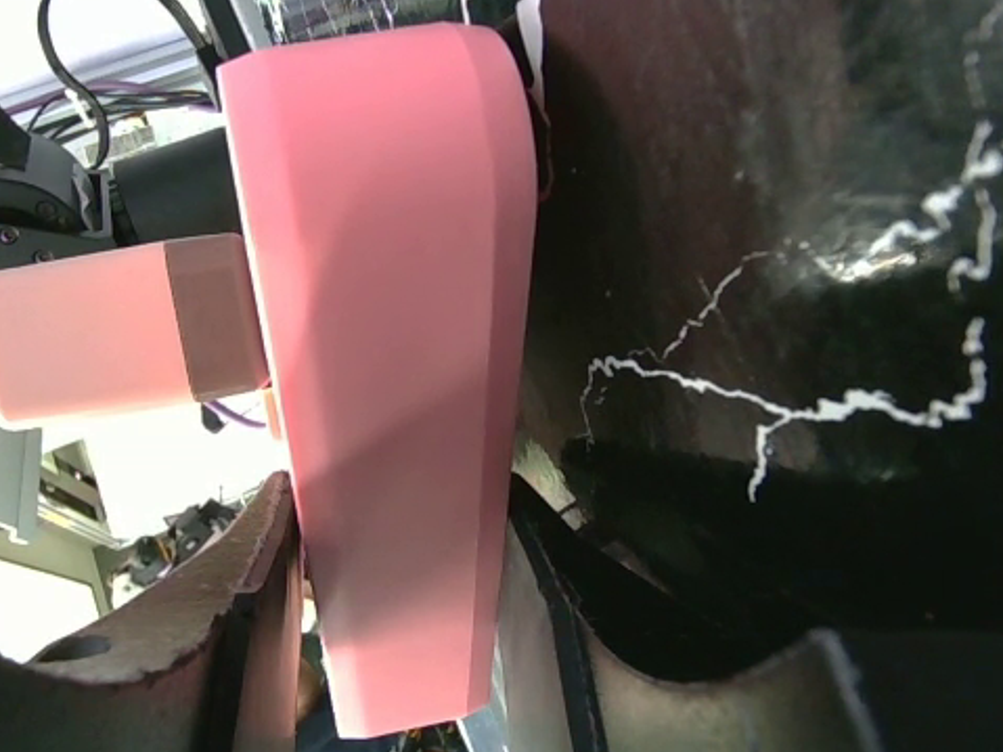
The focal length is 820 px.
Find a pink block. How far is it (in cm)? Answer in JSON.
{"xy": [380, 147], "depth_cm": 8.0}
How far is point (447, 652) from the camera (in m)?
0.14
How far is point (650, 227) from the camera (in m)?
0.07
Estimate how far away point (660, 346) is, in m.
0.08
